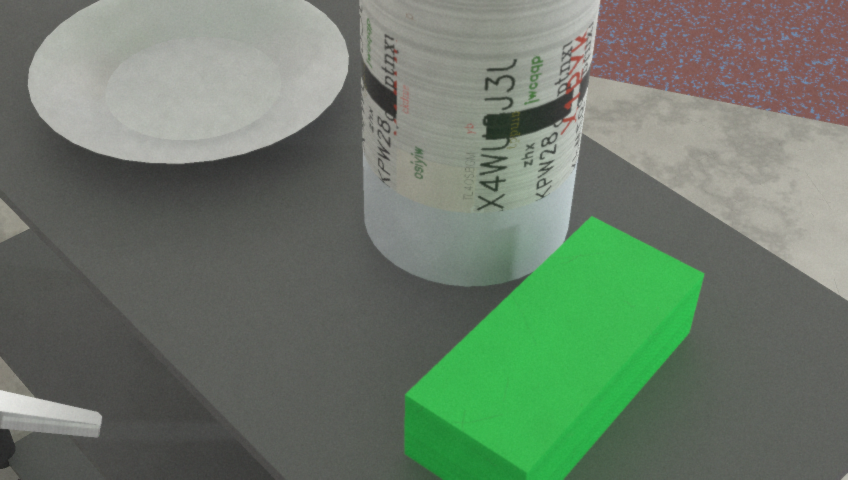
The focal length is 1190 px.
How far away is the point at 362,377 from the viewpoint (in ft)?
1.459

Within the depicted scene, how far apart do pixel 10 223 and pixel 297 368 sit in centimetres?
66.5

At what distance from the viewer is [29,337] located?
27.22 inches

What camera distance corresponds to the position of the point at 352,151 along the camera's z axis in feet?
1.775

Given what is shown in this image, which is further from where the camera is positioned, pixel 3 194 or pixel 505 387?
pixel 3 194

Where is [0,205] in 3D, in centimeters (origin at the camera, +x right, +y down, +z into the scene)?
(-37.3, -3.0, 104.8)

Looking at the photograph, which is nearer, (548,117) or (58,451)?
(548,117)

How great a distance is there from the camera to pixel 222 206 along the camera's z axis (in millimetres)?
512

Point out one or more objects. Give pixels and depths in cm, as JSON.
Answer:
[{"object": "block", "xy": [552, 361], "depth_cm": 40.9}]

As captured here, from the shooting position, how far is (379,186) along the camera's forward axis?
0.469 metres

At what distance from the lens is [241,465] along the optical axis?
62.9cm

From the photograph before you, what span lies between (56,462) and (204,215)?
16.13 inches

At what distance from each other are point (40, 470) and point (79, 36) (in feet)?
1.252

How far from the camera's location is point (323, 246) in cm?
49.5

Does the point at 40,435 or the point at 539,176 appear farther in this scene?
the point at 40,435

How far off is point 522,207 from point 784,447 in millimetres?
129

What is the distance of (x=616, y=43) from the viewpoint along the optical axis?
2.313m

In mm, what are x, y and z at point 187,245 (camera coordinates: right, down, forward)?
(-98, 2, 494)
